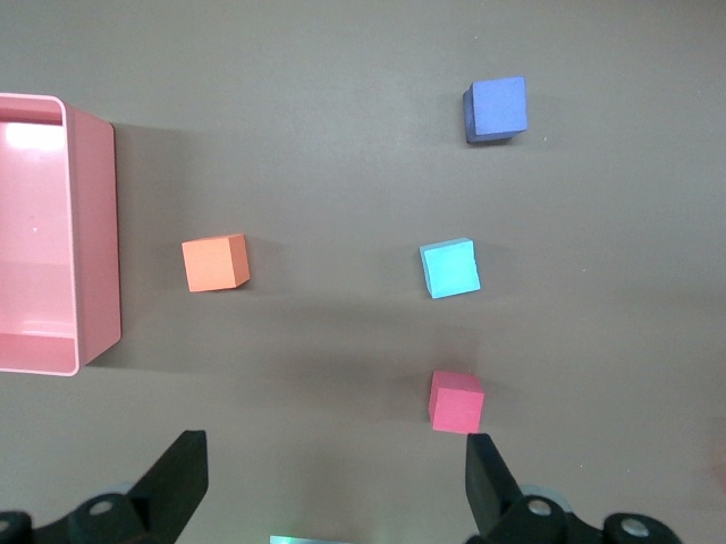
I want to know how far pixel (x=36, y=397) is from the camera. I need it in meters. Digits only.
0.646

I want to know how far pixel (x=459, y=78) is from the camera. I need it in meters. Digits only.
0.544

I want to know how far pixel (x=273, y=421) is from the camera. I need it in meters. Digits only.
0.636

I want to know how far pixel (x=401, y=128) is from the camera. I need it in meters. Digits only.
0.558

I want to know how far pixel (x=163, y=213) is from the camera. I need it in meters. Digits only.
0.590

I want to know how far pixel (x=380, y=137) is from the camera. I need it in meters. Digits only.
0.561

